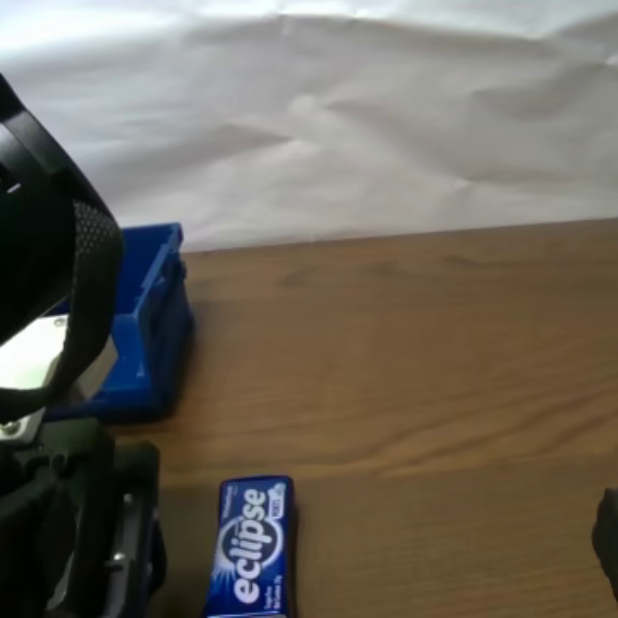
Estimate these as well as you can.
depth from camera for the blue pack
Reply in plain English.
The range from the camera to the blue pack is 10.5 inches.
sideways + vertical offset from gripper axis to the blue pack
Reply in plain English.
To face the blue pack head-on, the hand should translate 1.6 inches left and 5.4 inches down.
